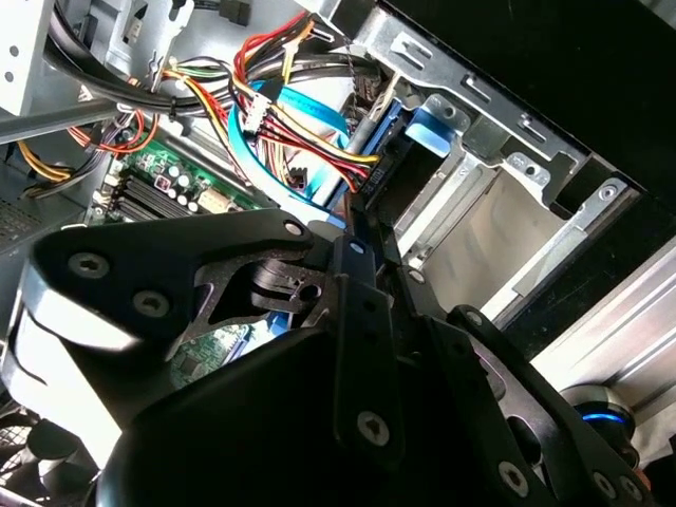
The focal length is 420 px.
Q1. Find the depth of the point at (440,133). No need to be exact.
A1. 14 centimeters

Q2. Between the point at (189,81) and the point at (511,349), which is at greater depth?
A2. The point at (189,81)

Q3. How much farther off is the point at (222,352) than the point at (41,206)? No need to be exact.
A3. 6 centimeters

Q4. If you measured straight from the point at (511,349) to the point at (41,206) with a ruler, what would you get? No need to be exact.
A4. 36 centimeters

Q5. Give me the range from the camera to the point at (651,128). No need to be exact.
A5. 12 centimeters

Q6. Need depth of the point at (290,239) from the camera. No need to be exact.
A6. 11 centimeters

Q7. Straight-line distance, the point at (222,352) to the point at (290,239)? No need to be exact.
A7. 32 centimeters

